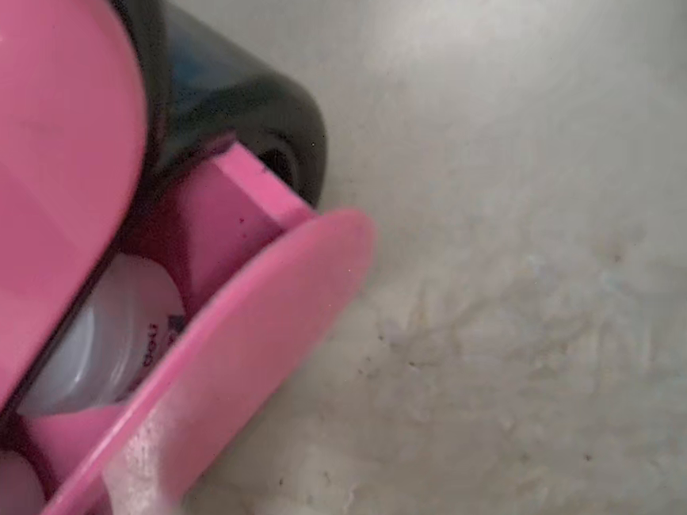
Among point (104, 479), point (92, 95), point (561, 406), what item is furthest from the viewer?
point (561, 406)

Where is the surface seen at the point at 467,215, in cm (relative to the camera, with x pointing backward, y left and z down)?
(-12.5, -2.4, -0.8)

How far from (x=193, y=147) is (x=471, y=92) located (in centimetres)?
7.2

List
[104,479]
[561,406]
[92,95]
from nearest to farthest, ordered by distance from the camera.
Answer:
[92,95] < [104,479] < [561,406]

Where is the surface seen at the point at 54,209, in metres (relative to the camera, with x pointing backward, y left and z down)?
(-0.056, 0.033, -0.005)

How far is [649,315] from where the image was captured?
0.375ft

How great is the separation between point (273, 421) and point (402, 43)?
88mm

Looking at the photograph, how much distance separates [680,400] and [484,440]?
3.1cm

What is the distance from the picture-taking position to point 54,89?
48 mm

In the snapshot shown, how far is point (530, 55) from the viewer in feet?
0.41

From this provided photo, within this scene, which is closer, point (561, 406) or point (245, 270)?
point (245, 270)

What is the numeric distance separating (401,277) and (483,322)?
0.02 meters

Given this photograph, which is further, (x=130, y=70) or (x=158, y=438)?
(x=158, y=438)

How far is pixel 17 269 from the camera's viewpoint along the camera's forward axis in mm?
56

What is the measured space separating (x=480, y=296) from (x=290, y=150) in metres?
0.05

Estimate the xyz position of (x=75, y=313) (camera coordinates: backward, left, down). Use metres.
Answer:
(-0.070, 0.038, 0.008)

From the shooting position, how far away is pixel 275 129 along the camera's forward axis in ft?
0.30

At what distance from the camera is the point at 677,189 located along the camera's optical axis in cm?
11.6

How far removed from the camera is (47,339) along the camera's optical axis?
6.7cm

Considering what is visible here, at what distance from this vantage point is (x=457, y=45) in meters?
0.13

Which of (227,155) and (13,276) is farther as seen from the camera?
(227,155)

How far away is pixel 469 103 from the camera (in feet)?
0.42

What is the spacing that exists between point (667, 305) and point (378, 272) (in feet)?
0.16
